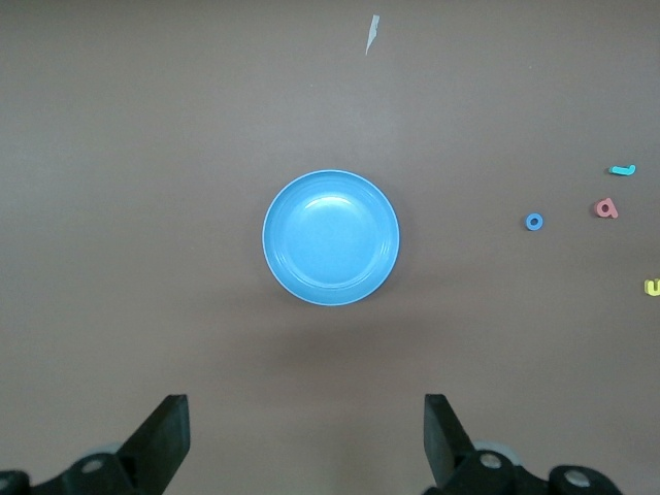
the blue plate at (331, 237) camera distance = 59.1 cm.
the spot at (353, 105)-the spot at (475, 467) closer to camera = The spot at (475, 467).
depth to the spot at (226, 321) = 61.8 cm.
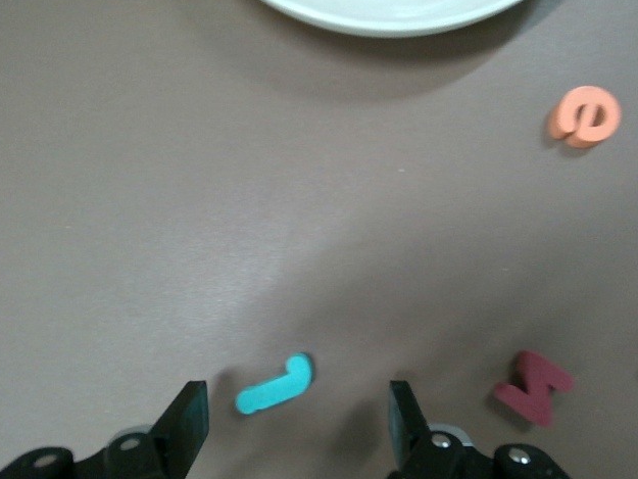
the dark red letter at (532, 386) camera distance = 15.8 cm.
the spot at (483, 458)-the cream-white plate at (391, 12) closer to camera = The spot at (483, 458).
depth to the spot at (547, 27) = 18.4 cm.
